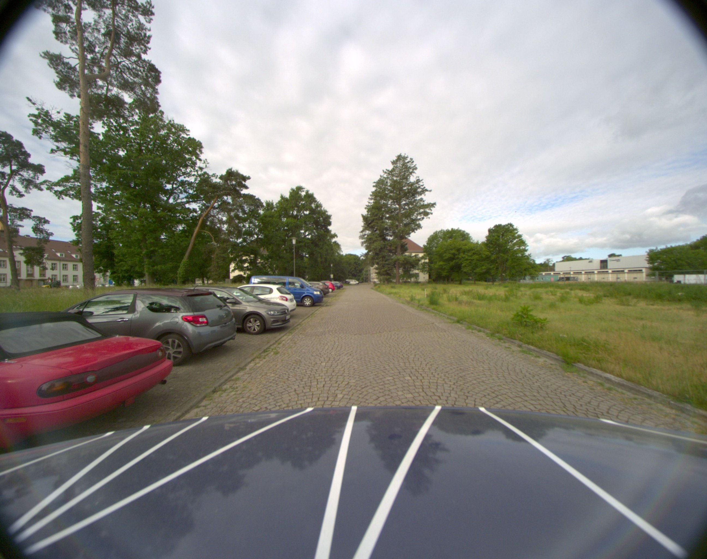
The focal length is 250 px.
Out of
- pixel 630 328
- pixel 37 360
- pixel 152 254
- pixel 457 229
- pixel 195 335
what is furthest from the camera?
pixel 457 229

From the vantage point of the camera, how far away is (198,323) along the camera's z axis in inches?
191

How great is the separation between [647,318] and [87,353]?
16.3 m

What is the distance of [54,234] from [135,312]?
51.4m

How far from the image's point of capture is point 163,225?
123ft

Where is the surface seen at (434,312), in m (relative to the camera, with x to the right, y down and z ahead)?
(4.04, 1.52, 12.51)

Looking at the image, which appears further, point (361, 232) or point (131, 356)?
point (361, 232)

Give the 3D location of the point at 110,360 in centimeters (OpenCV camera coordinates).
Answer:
(-290, 92, 294)

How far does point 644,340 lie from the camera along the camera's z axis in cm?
591

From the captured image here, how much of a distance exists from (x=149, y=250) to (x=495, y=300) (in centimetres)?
4329

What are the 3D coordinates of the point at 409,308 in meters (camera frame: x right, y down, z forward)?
(3.32, 1.61, 15.01)

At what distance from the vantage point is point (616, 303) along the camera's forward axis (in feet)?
43.3

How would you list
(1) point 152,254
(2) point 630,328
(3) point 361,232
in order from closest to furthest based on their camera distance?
(2) point 630,328 → (1) point 152,254 → (3) point 361,232

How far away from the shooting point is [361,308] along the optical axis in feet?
48.7

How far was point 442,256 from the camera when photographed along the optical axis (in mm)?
62337

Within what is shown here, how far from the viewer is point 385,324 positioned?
9390 millimetres

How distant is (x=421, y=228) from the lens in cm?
5308

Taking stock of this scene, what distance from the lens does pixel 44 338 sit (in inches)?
115

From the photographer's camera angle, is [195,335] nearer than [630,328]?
Yes

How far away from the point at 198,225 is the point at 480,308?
50.1 meters

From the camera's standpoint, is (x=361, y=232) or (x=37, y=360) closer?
(x=37, y=360)

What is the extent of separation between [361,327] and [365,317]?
2.32m

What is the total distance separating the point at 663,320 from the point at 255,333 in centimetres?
1443
